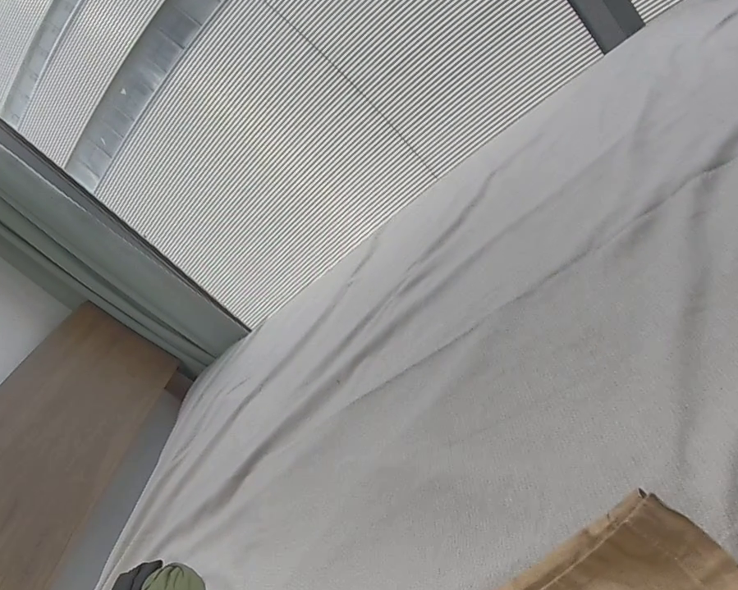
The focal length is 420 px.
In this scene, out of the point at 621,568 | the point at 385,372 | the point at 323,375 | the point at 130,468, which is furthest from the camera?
the point at 130,468

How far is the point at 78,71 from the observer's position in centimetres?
107.0

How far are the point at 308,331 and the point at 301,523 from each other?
49.6 centimetres

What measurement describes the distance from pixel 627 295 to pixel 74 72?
1.463 metres

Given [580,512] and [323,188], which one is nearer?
[580,512]

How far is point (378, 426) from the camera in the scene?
0.452m

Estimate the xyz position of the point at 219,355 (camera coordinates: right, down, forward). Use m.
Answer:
(-0.494, 0.189, 1.348)

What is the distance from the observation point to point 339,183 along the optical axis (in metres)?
1.206

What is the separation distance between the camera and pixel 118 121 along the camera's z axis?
1.137m

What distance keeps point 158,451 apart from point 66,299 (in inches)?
24.70

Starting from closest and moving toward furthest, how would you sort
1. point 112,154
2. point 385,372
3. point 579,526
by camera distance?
point 579,526, point 385,372, point 112,154

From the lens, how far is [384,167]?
1184 millimetres

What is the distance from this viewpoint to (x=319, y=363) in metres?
0.704

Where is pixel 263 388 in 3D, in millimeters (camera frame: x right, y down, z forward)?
(-209, 182, 816)

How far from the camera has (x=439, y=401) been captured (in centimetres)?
41.5

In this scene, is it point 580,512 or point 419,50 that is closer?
point 580,512

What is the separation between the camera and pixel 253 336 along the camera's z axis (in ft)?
4.018

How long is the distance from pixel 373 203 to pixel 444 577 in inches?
42.01

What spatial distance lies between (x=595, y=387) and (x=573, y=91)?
78.6 centimetres

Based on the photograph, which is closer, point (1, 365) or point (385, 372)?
point (385, 372)

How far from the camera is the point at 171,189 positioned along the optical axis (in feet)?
4.017

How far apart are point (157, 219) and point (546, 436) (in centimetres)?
129.8

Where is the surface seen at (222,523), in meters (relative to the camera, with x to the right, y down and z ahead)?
(-0.206, 0.319, 0.518)
